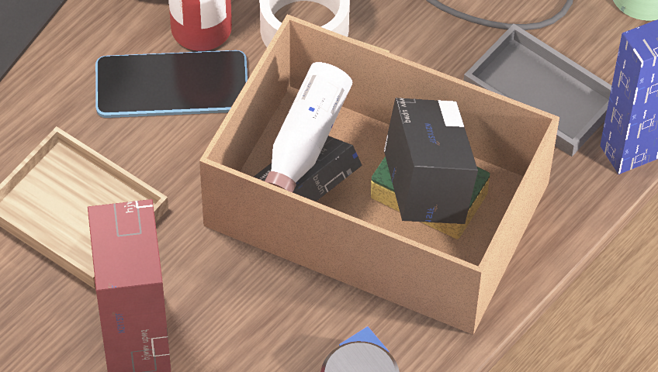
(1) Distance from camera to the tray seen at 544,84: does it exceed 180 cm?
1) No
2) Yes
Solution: 2)
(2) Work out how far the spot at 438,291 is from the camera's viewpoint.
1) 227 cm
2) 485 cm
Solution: 1)
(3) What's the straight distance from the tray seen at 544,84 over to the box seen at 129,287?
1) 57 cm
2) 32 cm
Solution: 1)
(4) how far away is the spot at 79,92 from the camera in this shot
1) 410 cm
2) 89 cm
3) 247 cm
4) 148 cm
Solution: 3)
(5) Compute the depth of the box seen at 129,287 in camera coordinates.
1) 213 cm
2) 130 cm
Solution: 1)
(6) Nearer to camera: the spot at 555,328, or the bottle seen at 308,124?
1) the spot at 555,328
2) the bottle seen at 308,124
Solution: 2)
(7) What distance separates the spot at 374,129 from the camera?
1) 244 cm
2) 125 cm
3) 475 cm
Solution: 1)
